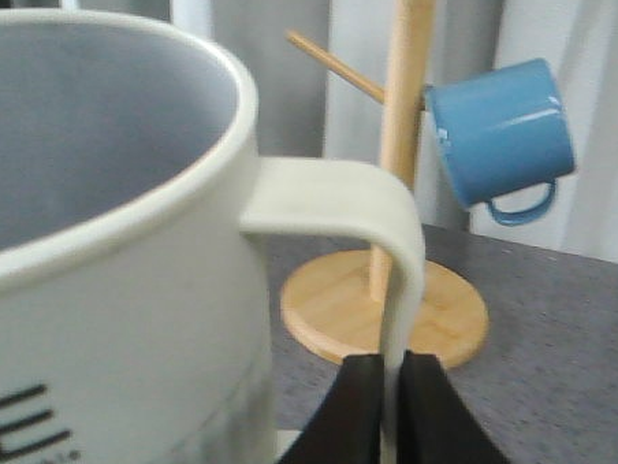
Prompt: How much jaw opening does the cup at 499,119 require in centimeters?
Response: 6.8 cm.

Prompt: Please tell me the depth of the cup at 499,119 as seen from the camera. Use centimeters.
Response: 35.8 cm.

